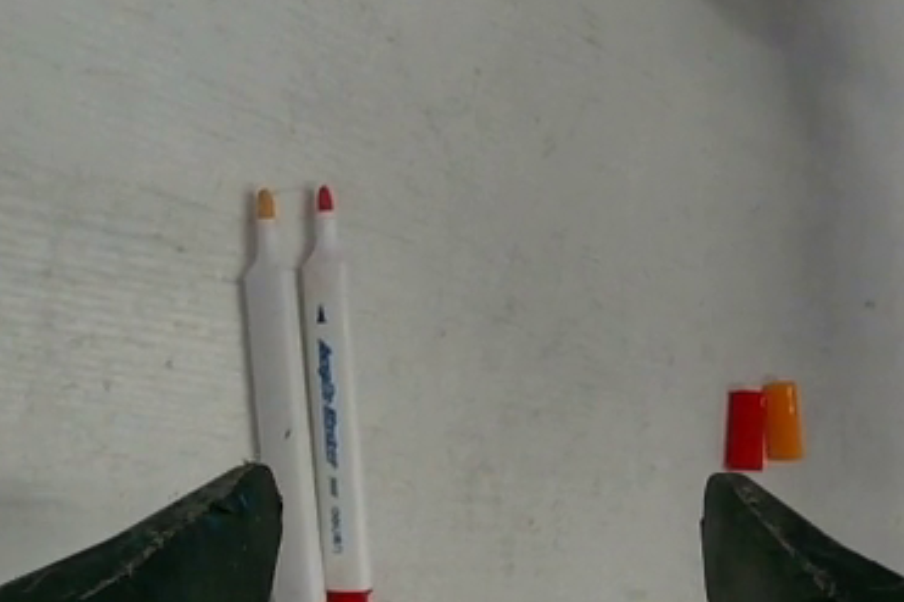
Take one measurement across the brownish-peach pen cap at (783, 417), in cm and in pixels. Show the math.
Physical size ≈ 3.0 cm
Edges: (782, 381), (785, 459)
Size in pixels = sqrt((785 - 782)^2 + (459 - 381)^2) = 78 px
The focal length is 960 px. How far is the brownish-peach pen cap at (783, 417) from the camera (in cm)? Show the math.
Depth = focal length * physical size / size in pixels = 960 * 3.0 / 78 = 36.9 cm
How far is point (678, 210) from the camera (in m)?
0.345
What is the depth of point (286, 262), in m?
0.247
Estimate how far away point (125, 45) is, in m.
0.222
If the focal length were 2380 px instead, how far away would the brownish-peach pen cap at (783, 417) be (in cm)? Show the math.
Depth = focal length * physical size / size in pixels = 2380 * 3.0 / 78 = 91.5 cm
